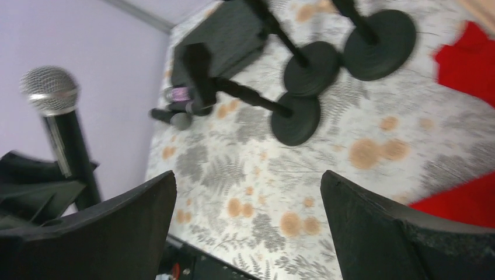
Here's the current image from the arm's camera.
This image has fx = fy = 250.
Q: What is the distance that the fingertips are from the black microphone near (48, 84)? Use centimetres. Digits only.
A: 25.6
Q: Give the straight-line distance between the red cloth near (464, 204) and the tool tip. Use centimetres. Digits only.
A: 27.7
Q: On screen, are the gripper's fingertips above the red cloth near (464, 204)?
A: yes
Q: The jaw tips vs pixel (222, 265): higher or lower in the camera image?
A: higher
